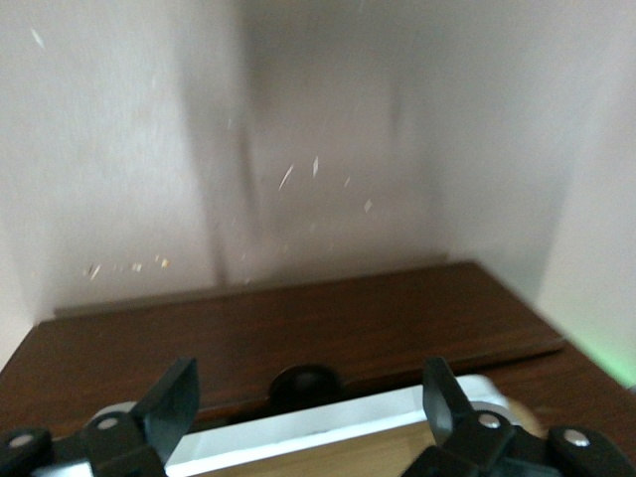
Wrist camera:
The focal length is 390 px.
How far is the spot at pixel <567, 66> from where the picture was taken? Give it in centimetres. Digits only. 27.3
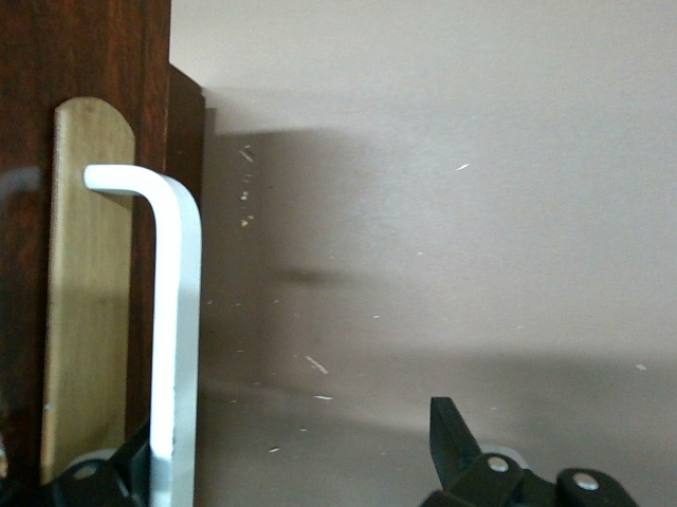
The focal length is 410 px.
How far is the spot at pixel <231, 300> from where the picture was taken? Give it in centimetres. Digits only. 27.5
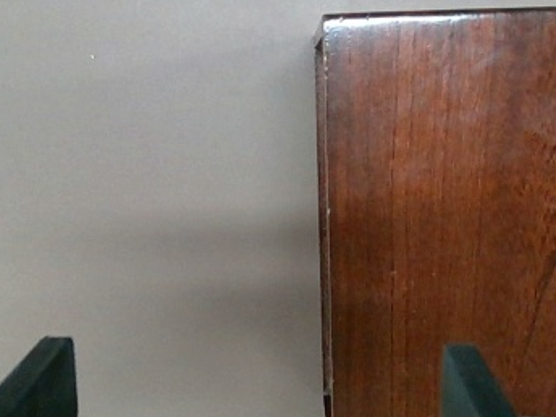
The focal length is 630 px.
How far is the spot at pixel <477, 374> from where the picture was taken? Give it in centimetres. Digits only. 13.6
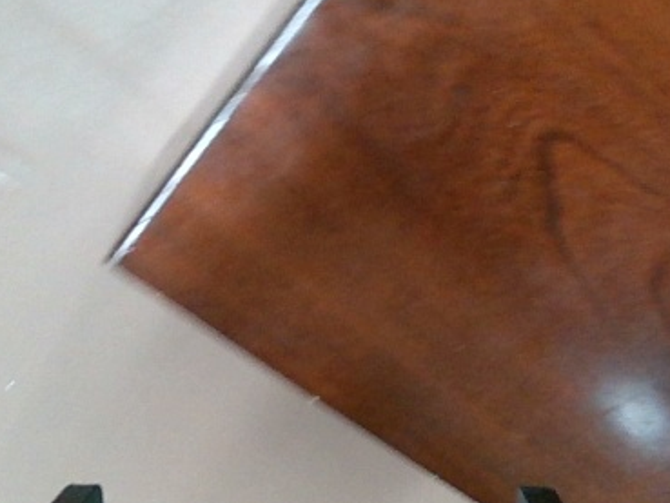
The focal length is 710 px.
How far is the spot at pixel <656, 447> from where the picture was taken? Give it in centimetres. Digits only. 36.5
